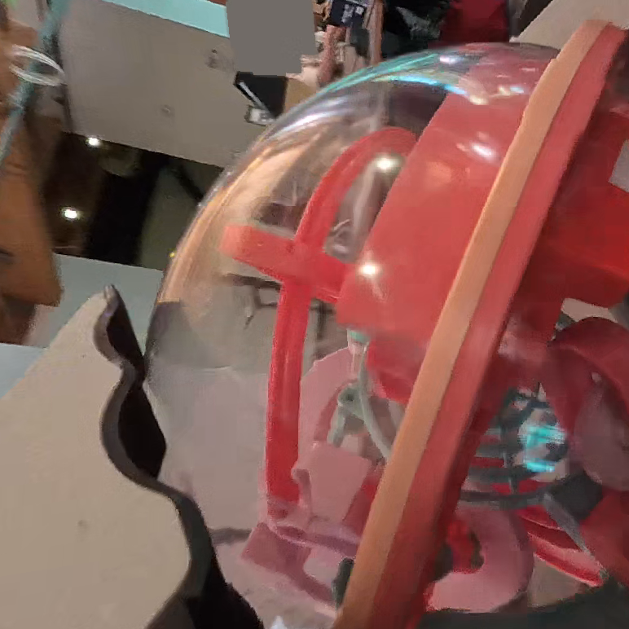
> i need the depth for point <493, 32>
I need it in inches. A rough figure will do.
130 in
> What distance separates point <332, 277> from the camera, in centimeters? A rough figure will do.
11 cm
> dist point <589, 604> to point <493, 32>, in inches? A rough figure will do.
144 in
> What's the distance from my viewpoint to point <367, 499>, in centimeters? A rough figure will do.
10 cm
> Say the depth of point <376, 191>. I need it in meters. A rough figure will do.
0.11 m
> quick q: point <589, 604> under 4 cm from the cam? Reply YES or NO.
NO
